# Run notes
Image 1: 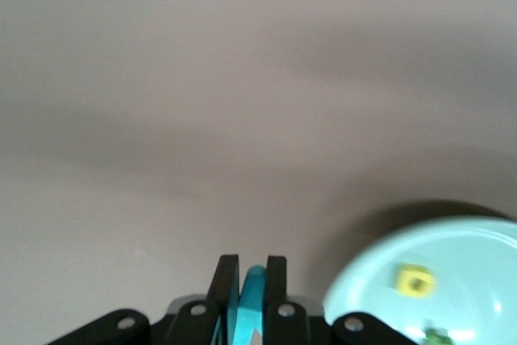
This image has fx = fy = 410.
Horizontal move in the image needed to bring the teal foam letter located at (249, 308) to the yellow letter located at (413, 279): right.
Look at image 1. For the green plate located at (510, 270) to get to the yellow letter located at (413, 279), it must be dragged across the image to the left.
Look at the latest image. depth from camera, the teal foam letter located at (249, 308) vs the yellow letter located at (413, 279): closer
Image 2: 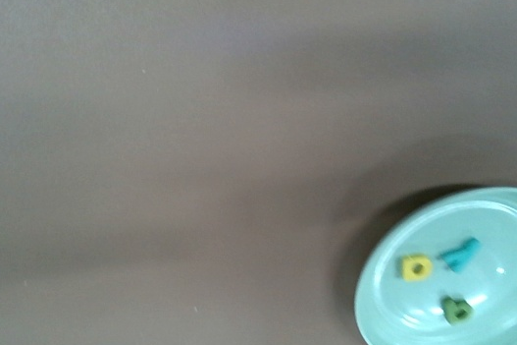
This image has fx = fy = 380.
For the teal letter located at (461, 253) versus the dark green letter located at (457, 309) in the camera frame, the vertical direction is up.
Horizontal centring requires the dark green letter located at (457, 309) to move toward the left.
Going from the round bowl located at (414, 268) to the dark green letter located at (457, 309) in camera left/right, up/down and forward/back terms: 52 mm right, 43 mm down and 28 mm forward.
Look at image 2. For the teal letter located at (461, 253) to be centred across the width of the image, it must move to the left.
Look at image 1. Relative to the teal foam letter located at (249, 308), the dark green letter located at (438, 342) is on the right in the image.
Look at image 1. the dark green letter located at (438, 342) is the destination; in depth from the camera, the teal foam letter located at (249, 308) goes farther
